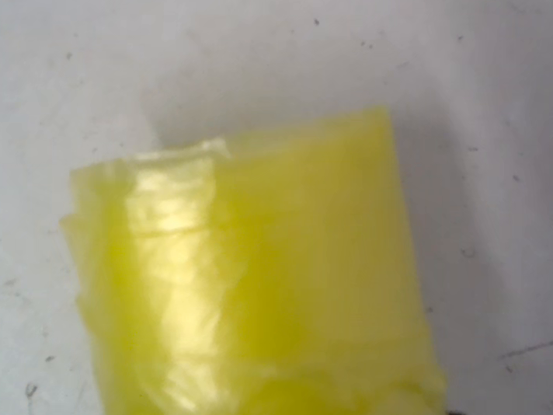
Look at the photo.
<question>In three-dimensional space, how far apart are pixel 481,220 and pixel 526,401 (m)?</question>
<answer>0.043 meters</answer>
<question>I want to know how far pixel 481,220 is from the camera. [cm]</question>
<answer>12.3 centimeters</answer>
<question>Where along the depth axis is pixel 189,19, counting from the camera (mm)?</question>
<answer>108 millimeters</answer>
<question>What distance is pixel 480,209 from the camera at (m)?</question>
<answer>0.122 meters</answer>
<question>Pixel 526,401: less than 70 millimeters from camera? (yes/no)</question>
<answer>No</answer>
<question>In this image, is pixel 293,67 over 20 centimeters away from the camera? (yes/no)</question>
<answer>No</answer>
